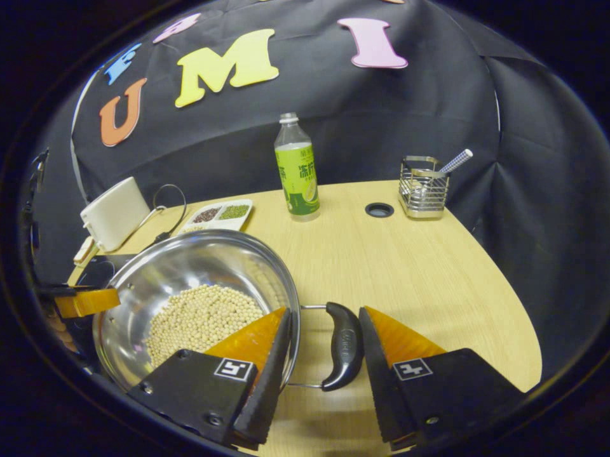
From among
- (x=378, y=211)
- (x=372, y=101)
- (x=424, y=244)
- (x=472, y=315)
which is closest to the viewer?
(x=472, y=315)

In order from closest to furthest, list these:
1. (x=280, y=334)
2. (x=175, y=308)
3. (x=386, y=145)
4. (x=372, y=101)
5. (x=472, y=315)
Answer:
(x=280, y=334) < (x=472, y=315) < (x=175, y=308) < (x=372, y=101) < (x=386, y=145)

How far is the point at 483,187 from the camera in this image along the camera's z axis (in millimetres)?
548

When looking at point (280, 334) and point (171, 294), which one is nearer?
point (280, 334)

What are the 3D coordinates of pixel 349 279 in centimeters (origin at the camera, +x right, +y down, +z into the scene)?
(5.5, 7.2, 24.2)

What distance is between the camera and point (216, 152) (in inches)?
22.35

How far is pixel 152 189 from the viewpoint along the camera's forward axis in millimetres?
624

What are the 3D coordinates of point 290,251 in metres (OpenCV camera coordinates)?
(-0.023, 0.040, 0.310)

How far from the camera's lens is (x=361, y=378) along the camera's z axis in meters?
0.13

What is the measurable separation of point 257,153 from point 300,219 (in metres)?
0.34

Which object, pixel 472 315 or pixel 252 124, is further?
pixel 252 124

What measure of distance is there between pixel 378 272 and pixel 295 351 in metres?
0.17

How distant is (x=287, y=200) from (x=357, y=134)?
35.5cm

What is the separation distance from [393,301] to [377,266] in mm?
64

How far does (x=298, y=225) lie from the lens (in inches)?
14.54

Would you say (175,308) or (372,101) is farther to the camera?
(372,101)

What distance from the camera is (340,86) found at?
0.45 metres

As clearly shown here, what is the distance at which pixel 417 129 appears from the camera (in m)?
0.49

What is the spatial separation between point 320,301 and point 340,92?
0.59 meters

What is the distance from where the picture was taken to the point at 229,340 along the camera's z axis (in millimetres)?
93

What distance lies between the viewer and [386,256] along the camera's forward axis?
264 mm

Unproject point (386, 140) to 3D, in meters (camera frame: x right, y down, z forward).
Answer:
(0.237, -0.303, 0.531)

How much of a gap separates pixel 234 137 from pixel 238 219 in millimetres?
338
